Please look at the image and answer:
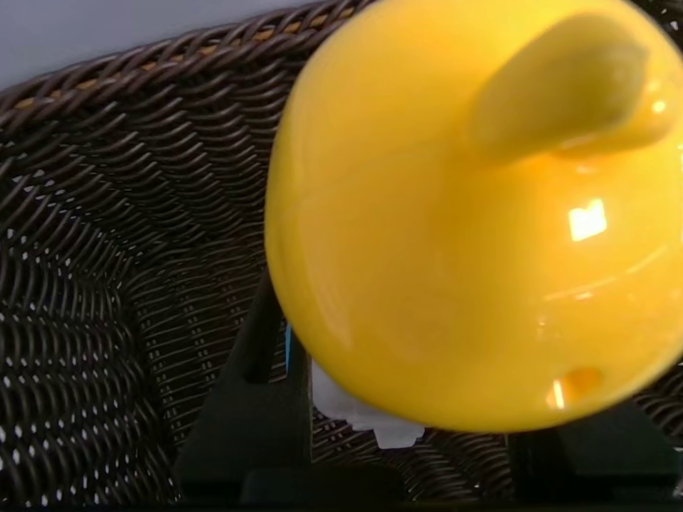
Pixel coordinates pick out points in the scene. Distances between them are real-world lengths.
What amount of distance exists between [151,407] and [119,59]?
14.5cm

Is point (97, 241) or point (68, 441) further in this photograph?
point (97, 241)

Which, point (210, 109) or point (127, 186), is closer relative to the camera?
point (210, 109)

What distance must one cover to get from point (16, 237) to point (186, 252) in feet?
0.25

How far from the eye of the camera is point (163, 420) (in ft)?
0.69

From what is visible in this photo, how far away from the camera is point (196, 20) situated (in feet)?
0.55

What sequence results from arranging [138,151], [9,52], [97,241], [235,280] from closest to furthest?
1. [9,52]
2. [138,151]
3. [97,241]
4. [235,280]

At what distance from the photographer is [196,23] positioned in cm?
16.7

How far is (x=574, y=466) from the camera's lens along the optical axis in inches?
2.89

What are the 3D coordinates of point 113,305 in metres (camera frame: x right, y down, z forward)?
(-0.107, 0.023, 0.218)

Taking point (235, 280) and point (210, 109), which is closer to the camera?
point (210, 109)

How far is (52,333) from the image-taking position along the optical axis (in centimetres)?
17.9

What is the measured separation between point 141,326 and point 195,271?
3.6cm

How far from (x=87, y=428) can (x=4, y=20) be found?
0.463 ft

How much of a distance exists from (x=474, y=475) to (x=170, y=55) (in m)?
0.19

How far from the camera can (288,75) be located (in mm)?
173

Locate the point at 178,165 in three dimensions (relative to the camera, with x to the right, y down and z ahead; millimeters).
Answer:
(-68, -38, 195)

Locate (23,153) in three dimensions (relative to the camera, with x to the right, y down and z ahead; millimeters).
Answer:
(-113, -37, 166)

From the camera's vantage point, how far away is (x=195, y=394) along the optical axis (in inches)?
8.51

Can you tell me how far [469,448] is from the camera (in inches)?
7.23

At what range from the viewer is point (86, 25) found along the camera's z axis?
0.509 ft

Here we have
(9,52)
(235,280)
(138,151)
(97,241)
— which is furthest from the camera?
(235,280)

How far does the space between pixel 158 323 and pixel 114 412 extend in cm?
4.7
